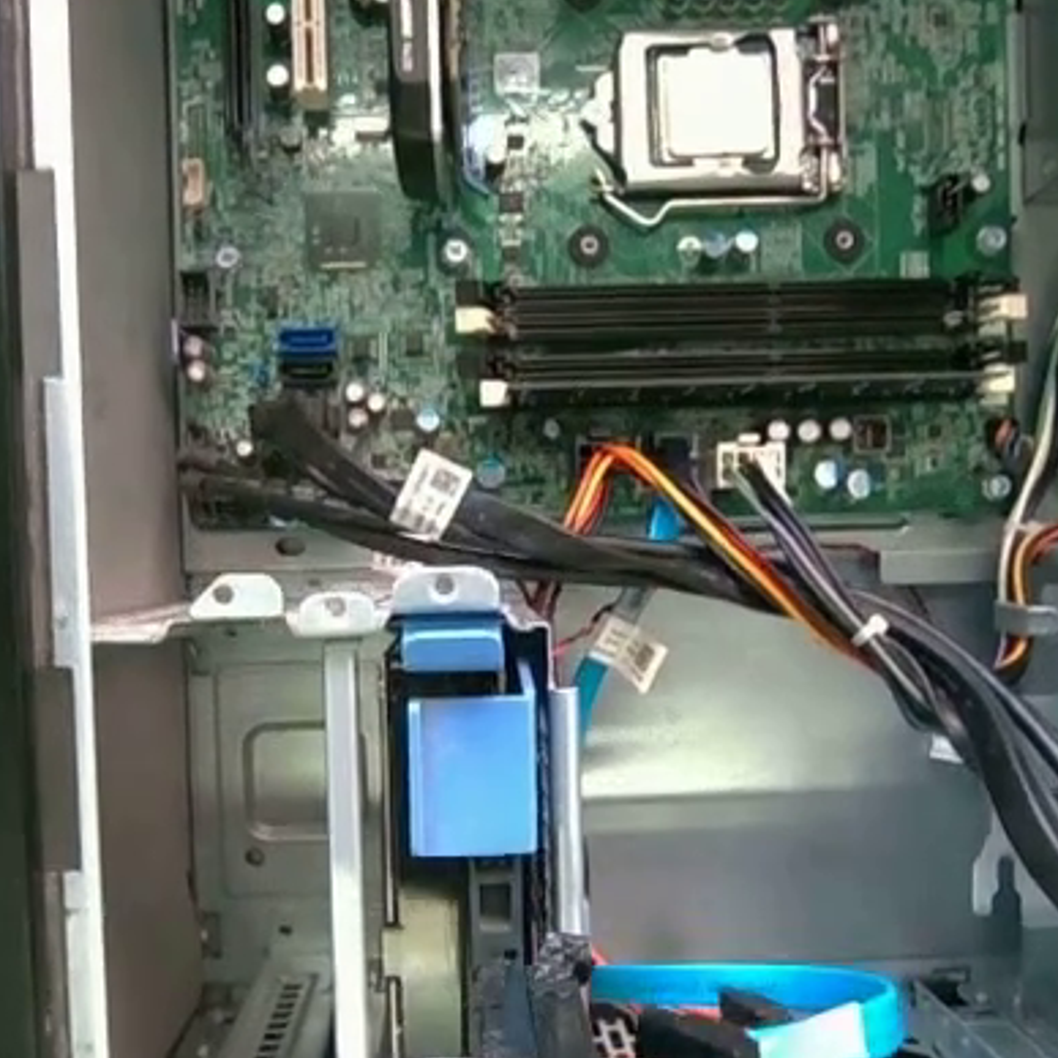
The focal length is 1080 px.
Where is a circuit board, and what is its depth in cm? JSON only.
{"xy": [301, 230], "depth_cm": 31.4}
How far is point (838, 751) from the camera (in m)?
0.338
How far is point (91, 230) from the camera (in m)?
0.248
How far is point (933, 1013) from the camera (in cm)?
31.2
